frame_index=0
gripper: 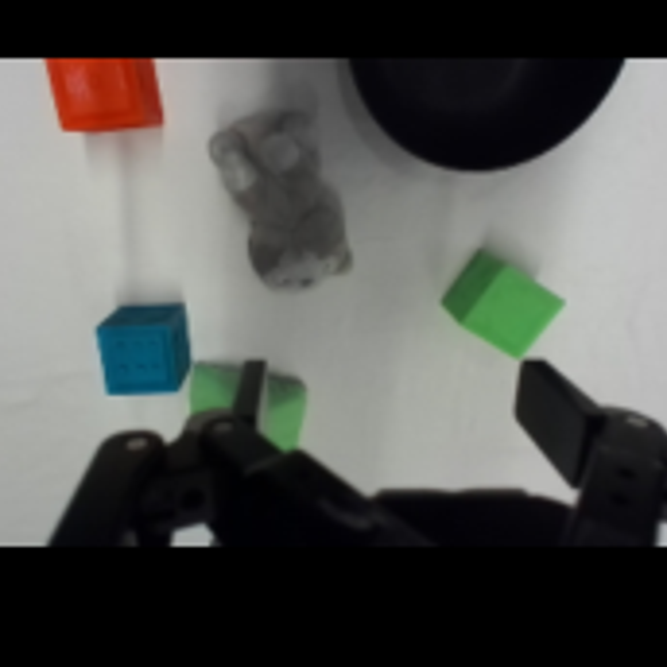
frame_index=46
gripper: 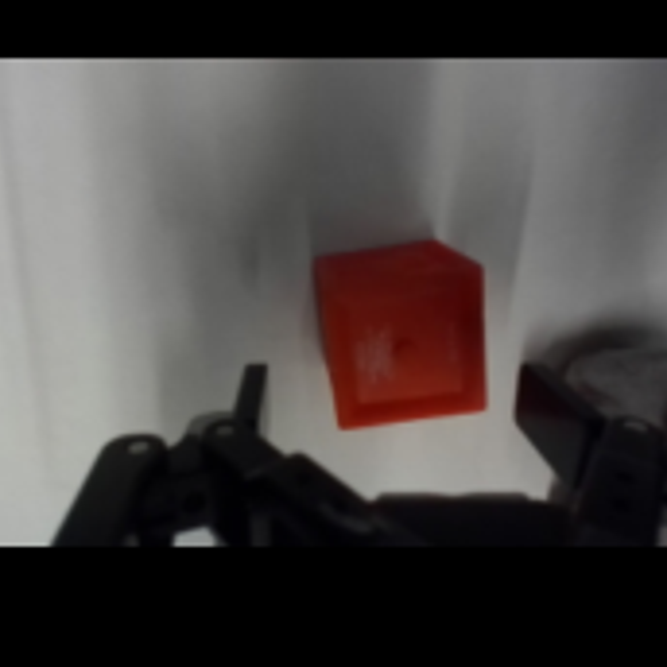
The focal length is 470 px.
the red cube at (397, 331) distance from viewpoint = 16.1 cm.
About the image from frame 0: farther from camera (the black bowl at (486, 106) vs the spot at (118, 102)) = The black bowl at (486, 106).
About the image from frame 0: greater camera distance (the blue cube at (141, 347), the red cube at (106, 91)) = The blue cube.
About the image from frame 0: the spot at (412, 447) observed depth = 44.3 cm.
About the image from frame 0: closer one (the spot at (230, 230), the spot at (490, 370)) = The spot at (230, 230).
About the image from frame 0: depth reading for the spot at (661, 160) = 36.7 cm.
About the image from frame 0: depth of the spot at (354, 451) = 44.0 cm.
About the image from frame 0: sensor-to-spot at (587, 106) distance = 29.5 cm.
